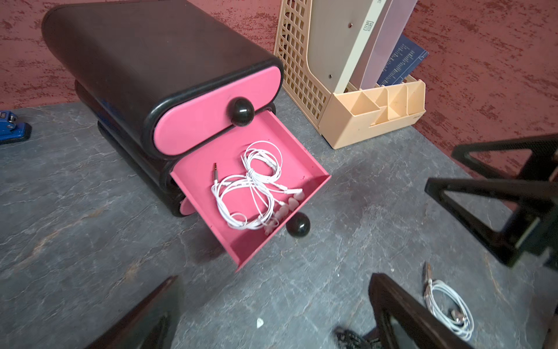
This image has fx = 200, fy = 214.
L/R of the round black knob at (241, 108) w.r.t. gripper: left
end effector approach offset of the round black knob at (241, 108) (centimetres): 15.4
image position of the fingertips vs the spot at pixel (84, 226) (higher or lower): lower
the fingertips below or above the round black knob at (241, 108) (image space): below
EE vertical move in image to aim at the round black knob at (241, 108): up
